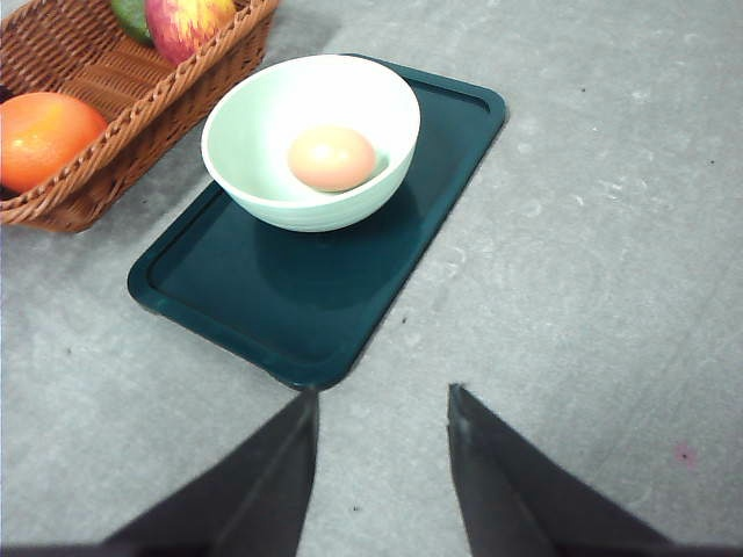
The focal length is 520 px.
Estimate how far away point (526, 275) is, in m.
0.322
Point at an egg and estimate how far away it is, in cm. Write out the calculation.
Location: (332, 158)
Edges: (287, 158), (382, 158)
Apparent span = 382 - 287 = 95 px
True span: about 6.4 cm
Depth = focal length * true span / apparent span = 520 * 6.4 / 95 = 35.0 cm
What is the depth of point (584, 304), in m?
0.307
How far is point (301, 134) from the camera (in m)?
0.373
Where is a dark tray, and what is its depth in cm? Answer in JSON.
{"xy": [314, 302], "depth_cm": 31.9}
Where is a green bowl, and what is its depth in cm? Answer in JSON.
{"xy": [261, 174], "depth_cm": 35.6}
